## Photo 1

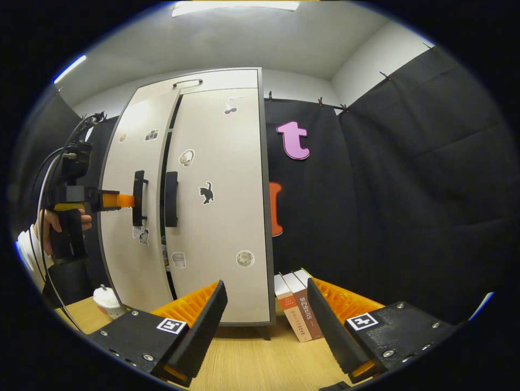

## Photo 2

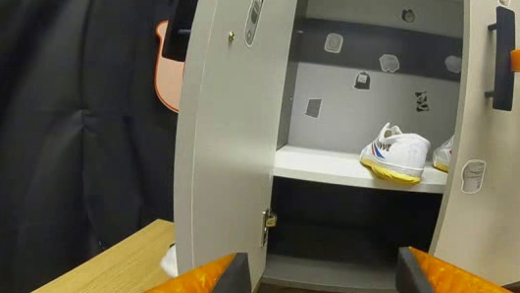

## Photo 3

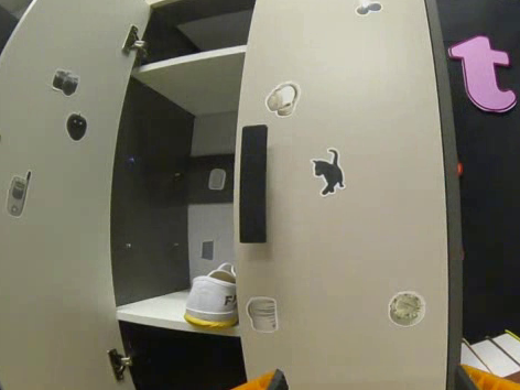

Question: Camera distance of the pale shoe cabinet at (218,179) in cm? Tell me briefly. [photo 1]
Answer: From where the picture was taken, the pale shoe cabinet at (218,179) is about 40.2cm away.

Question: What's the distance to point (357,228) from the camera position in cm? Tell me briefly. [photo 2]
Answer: Point (357,228) has a depth from the camera of 76.2cm.

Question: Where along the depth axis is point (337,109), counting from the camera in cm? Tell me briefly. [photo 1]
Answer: Looking through the camera, point (337,109) is about 104.4cm away.

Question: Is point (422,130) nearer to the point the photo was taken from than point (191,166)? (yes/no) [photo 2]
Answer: no

